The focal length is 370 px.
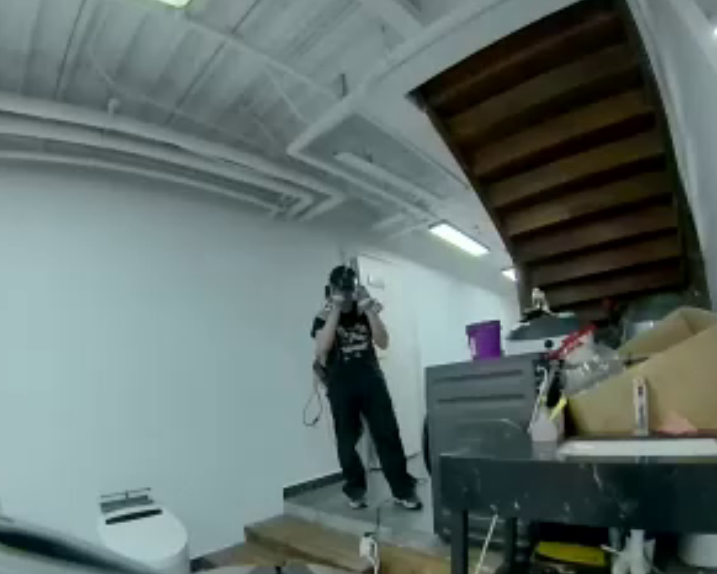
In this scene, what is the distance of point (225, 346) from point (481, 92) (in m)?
2.330

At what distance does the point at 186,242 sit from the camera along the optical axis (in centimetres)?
239.4

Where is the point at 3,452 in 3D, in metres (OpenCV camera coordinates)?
(-1.719, 0.724, 1.171)

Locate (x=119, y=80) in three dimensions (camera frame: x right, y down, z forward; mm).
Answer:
(-1319, -1301, 1861)

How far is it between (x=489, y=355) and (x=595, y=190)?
5.684 ft

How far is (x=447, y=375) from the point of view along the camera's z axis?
1696 millimetres

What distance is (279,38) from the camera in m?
1.948

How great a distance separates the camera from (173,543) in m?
1.201

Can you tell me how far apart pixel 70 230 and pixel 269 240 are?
4.961 feet

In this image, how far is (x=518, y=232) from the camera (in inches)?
115.51

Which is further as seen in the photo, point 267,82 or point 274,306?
point 274,306

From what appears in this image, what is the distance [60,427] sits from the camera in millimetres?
1430

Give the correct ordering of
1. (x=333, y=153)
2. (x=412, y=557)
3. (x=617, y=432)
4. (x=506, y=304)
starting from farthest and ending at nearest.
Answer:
(x=506, y=304) → (x=333, y=153) → (x=412, y=557) → (x=617, y=432)

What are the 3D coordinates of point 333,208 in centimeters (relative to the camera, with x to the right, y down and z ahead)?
(-22.8, -76.9, 368.3)

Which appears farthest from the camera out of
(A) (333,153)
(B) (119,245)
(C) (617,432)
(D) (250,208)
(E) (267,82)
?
(D) (250,208)

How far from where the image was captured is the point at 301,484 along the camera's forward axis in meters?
2.502

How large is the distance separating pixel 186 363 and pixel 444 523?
175.4 cm

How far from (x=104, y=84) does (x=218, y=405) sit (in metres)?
2.128

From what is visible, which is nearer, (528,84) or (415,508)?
(415,508)

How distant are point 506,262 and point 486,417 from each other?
4.872m

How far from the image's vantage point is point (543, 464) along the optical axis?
814mm

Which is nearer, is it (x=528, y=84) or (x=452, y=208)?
(x=528, y=84)

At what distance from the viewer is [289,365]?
108.77 inches
